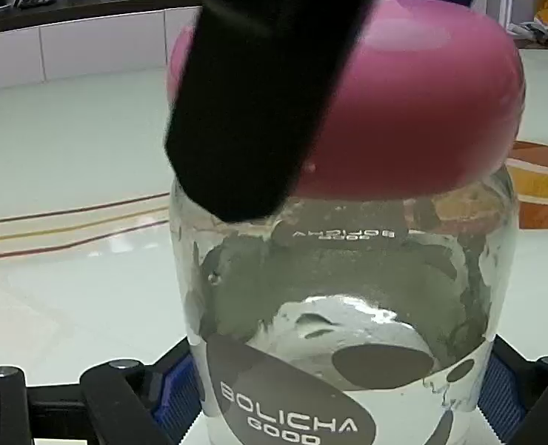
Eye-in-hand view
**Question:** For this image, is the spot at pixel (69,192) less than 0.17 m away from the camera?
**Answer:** No

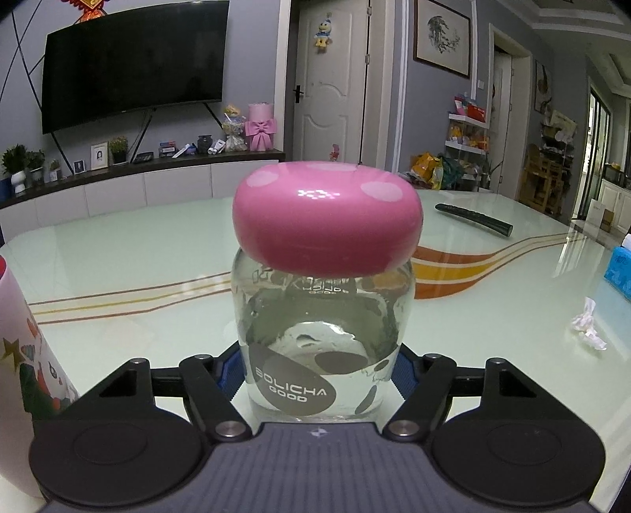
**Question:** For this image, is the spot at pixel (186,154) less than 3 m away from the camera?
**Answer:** Yes

